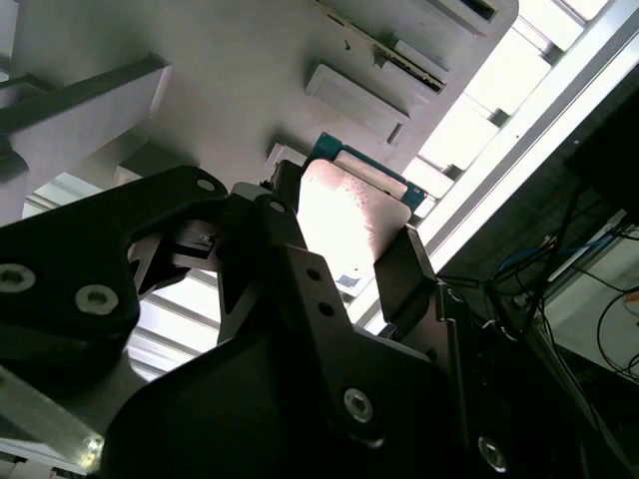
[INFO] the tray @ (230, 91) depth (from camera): 8.5 inches
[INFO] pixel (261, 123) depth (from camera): 8.8 inches
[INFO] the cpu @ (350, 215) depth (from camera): 5.8 inches
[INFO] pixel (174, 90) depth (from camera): 8.5 inches
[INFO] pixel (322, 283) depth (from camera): 3.5 inches
